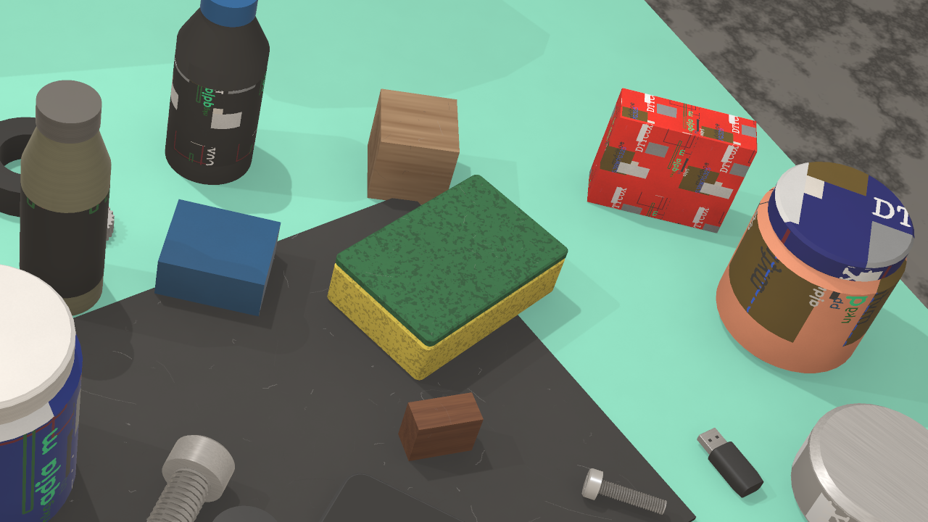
what is distance of the point at 483,38 to the camera
In millimetres, please. Number only.
1030
Let me know the depth of the block at 440,426. In millimetres, please. Number only.
762
Between the point at 789,149 and the point at 436,496, which is further from where the shot was taken?
point at 789,149
What's the z-distance of the point at 924,222 from the camera? In millimetres, please. Number only.
2356
How far is the bottle at 66,194 from where the picture was taken? In millimetres, please. Number only.
729
From the block at 440,426, how far is the bottle at 66,194? In millimetres, please. Number only.
215
